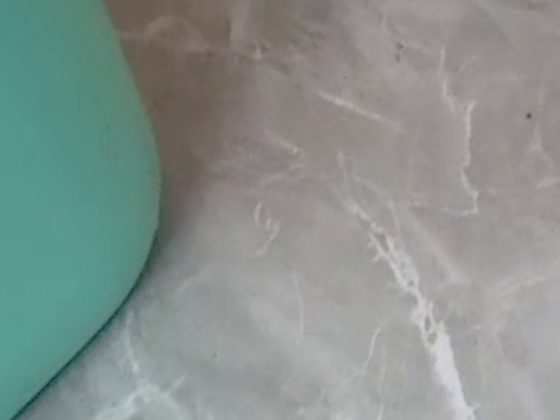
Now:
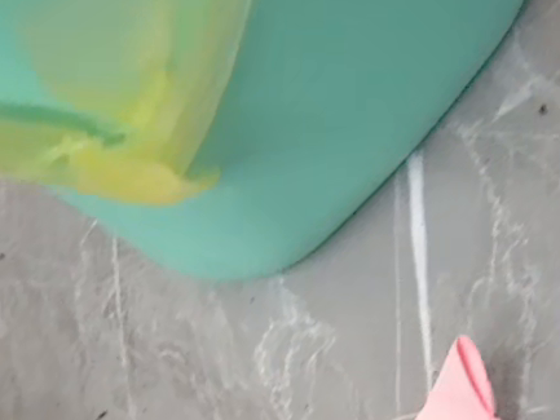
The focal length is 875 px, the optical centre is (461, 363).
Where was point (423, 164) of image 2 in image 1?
out of view
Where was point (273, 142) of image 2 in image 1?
out of view
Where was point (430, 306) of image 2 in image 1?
out of view
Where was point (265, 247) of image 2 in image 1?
out of view
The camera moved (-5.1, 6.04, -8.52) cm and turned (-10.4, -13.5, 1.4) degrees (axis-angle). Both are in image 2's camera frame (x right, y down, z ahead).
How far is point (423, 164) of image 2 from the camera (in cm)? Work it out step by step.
Same point in image 1: out of view, so can't triangulate
Depth by eye ≈ 30.6 cm
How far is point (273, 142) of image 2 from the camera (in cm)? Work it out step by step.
Same point in image 1: out of view, so can't triangulate
Depth by eye ≈ 24.5 cm
